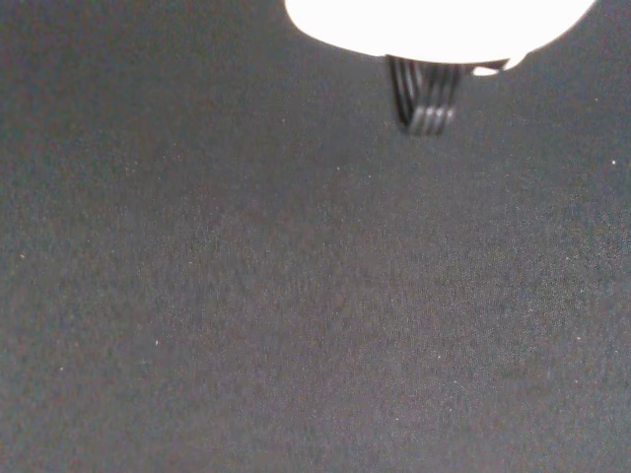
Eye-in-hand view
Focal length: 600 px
* **3D dist the surface at (583,184) to the surface at (58,70):** 20.3 cm
* **the surface at (58,70) depth value:** 23.1 cm
* **estimated depth of the surface at (583,184):** 22.9 cm
* **d(the surface at (325,444), the surface at (3,269)):** 15.1 cm
